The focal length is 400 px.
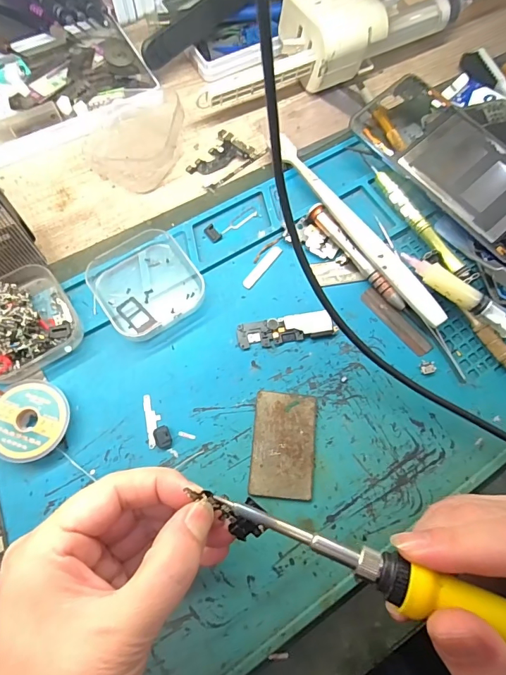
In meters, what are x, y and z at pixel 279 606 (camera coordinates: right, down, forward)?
(0.014, 0.143, 0.213)

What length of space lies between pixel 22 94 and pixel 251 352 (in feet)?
0.92

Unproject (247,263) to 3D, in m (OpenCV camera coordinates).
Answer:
(-0.004, -0.052, 0.282)

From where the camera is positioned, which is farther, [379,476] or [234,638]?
[379,476]

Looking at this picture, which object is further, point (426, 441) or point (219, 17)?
point (219, 17)

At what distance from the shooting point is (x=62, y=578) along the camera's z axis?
15.8cm

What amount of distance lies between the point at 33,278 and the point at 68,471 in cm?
12.7

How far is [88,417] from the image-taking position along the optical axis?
24.3 cm

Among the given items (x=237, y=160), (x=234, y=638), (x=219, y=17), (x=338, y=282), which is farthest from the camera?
(x=219, y=17)

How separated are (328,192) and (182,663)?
296 mm

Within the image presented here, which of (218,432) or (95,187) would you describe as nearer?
(218,432)

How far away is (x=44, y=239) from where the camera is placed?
0.29 metres

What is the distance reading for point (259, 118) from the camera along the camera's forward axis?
0.33m

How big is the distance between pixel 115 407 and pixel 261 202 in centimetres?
17.6

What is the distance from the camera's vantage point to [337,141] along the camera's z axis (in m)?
0.31

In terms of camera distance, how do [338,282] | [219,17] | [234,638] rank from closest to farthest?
[234,638] → [338,282] → [219,17]

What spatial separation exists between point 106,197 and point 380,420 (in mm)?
252

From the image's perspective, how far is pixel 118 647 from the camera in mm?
145

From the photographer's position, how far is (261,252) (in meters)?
0.28

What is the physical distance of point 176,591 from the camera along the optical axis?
158 mm

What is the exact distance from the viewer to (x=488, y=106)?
0.31m

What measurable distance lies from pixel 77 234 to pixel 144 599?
238 mm

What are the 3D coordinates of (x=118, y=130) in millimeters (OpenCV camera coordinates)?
(-105, -161, 311)
